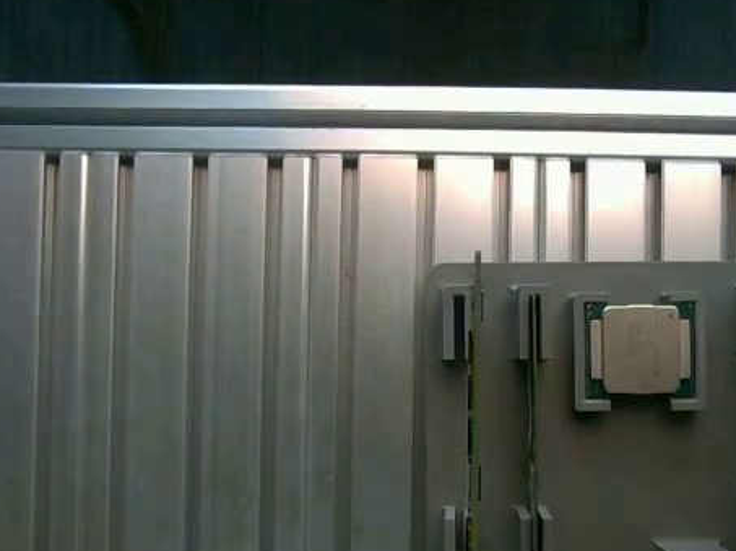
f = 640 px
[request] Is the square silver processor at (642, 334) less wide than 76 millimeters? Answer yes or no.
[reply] Yes.
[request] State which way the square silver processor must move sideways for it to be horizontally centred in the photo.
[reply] Left.
